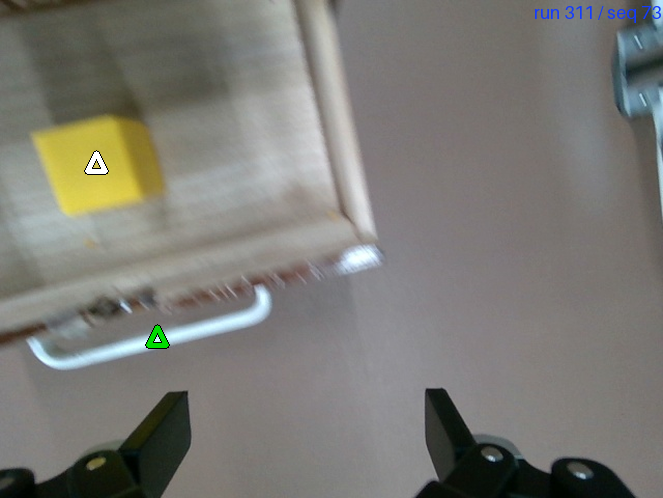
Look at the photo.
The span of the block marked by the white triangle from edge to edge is 3 in.
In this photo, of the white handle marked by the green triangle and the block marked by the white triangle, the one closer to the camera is the block.
